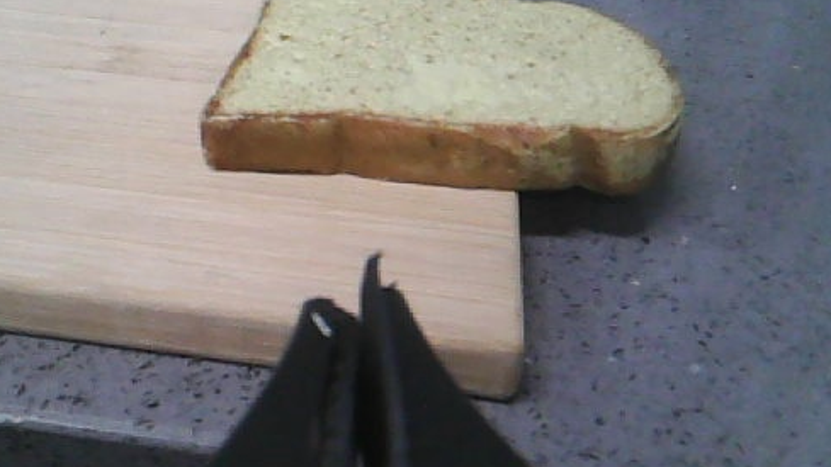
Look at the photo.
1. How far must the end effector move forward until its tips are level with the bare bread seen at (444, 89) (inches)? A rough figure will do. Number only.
6
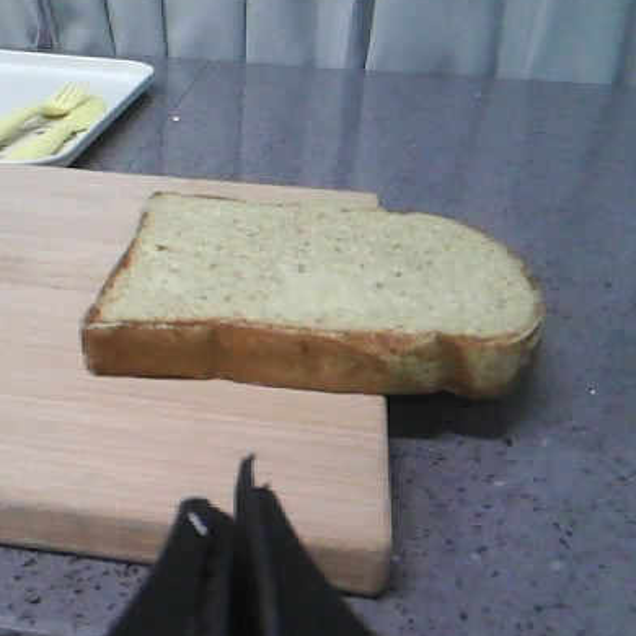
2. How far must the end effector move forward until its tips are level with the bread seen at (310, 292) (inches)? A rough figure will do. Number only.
6
